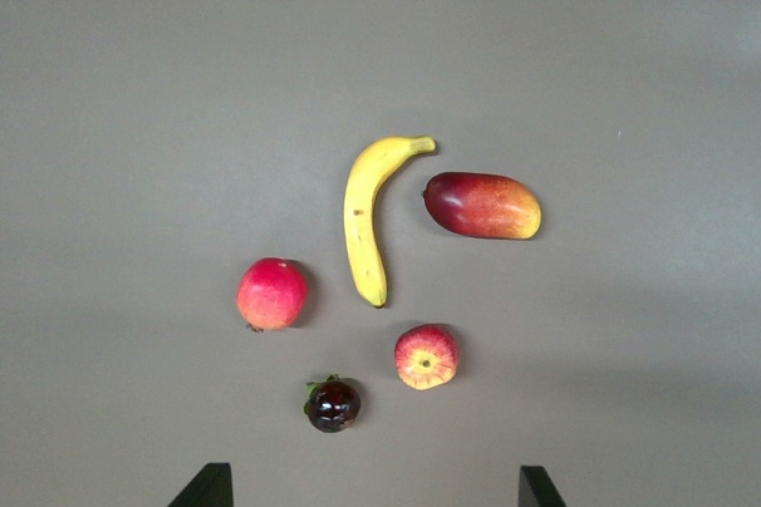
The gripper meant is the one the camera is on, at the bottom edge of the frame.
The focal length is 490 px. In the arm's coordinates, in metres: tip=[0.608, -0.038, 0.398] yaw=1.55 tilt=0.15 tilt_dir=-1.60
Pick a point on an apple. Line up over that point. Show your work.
Apple: at (427, 358)
Where the gripper would land: (445, 336)
Error right in the image ≈ -0.018 m
Error up in the image ≈ -0.021 m
Image right, in the arm's axes = (cos(yaw), sin(yaw)) = (cos(1.55), sin(1.55)) = (0.021, 1.000)
Image up, in the arm's axes = (-sin(yaw), cos(yaw)) = (-1.000, 0.021)
Move = error right * image right + error up * image up = -0.018 * (0.021, 1.000) + (-0.021) * (-1.000, 0.021) = (0.021, -0.018) m
Target = tip + move = (0.608, -0.038) + (0.021, -0.018) = (0.629, -0.056) m
Distance to move = sqrt(0.021^2 + (-0.018)^2) = 0.028 m
Already lined up (within 0.02 m)? 0.028 >= 0.02, so no
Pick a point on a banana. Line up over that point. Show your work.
Banana: at (367, 220)
Where the gripper would land: (445, 336)
Error right in the image ≈ -0.083 m
Error up in the image ≈ 0.123 m
Image right, in the arm's axes = (cos(yaw), sin(yaw)) = (cos(1.55), sin(1.55)) = (0.021, 1.000)
Image up, in the arm's axes = (-sin(yaw), cos(yaw)) = (-1.000, 0.021)
Move = error right * image right + error up * image up = -0.083 * (0.021, 1.000) + 0.123 * (-1.000, 0.021) = (-0.125, -0.080) m
Target = tip + move = (0.608, -0.038) + (-0.125, -0.080) = (0.483, -0.118) m
Distance to move = sqrt((-0.125)^2 + (-0.080)^2) = 0.148 m
Already lined up (within 0.02 m)? 0.148 >= 0.02, so no
